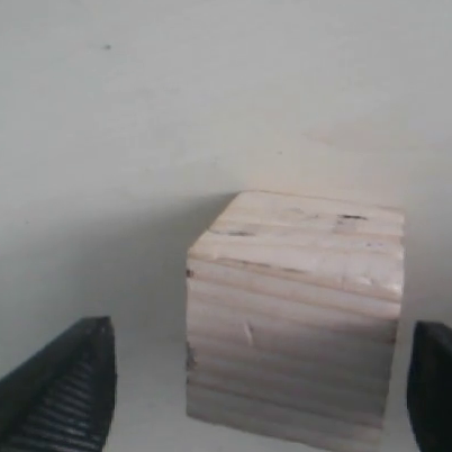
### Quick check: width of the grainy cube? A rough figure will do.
5 centimeters, roughly.

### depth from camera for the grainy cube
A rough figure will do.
That's 13 centimeters.

